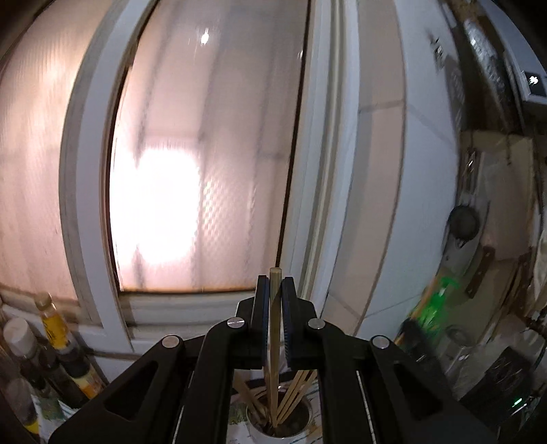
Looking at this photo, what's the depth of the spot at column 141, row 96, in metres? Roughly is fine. 0.24
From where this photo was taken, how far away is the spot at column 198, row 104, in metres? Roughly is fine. 0.28
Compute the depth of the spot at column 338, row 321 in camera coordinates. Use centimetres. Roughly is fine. 34
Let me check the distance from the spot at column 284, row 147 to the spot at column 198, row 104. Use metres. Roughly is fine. 0.17
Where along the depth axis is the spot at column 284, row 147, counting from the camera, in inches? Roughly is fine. 14
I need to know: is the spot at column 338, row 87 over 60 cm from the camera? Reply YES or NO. NO
